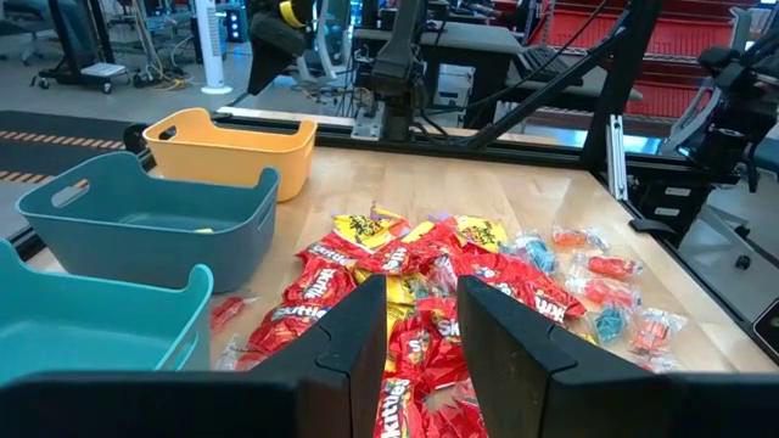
Q: As the wrist camera sees it, which direction, right or left, takes the gripper away from contact with the red candy packet at <323, 285>? Answer in JSON.
A: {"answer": "right"}
Q: On a centred gripper, which side is a bumper pad against the yellow bin at <209, 153> least needed, right or left? Answer in JSON.
A: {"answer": "right"}
